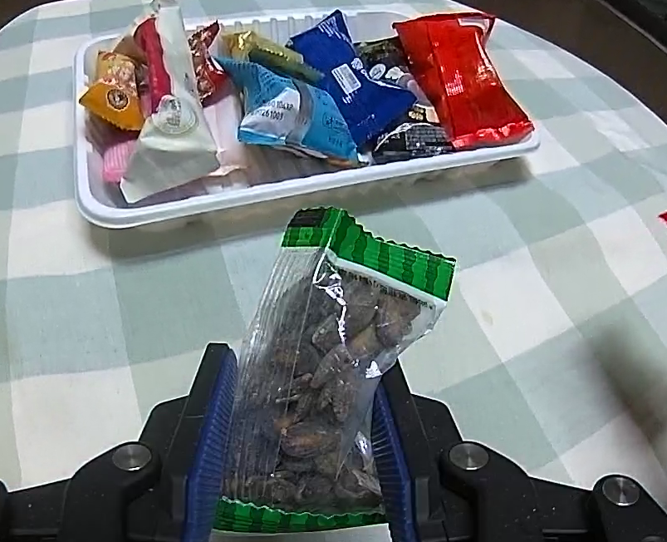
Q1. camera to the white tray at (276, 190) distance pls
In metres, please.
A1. 0.251 meters

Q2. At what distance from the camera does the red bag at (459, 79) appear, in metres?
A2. 0.323 meters

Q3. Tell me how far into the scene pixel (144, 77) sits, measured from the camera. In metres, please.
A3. 0.274 meters

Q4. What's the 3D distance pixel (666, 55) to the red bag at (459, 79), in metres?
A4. 2.382 meters

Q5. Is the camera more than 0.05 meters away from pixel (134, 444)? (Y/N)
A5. Y

